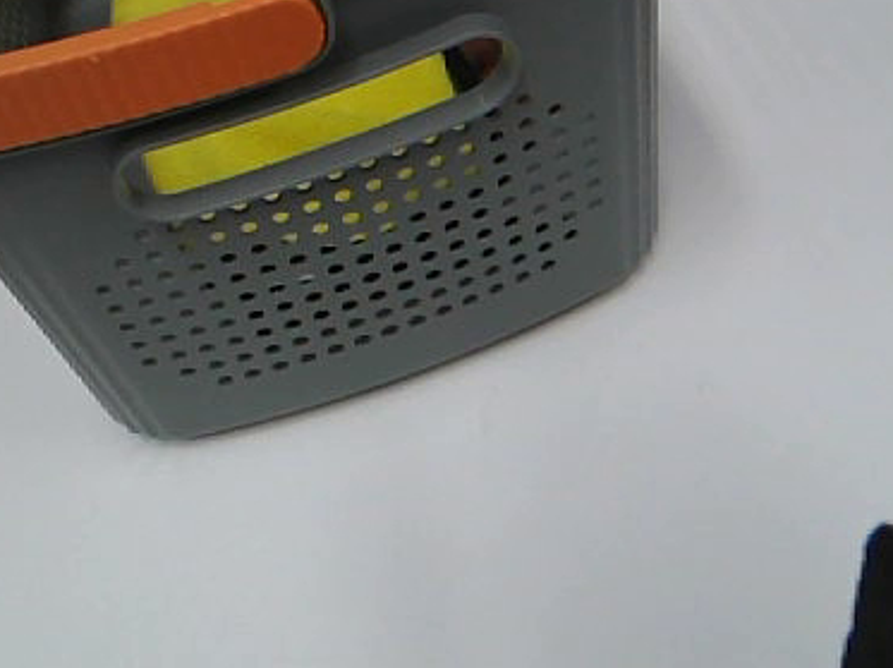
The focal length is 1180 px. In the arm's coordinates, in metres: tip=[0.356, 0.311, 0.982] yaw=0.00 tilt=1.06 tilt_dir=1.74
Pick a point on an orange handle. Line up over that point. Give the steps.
Orange handle: pixel (56, 70)
Where the gripper would land: below the image
Error right in the image ~ -0.096 m
Error up in the image ~ 0.170 m
Image right, in the arm's axes = (cos(yaw), sin(yaw)) = (cos(0.00), sin(0.00)) = (1.000, 0.000)
Image up, in the arm's axes = (-sin(yaw), cos(yaw)) = (0.000, 1.000)
Move = error right * image right + error up * image up = -0.096 * (1.000, 0.000) + 0.170 * (0.000, 1.000) = (-0.096, 0.170) m
Goal = tip + move = (0.356, 0.311) + (-0.096, 0.170) = (0.260, 0.481) m
Length of the move = sqrt((-0.096)**2 + 0.170**2) = 0.195 m
Lined up before moving (within 0.02 m)? 0.195 >= 0.02, so no
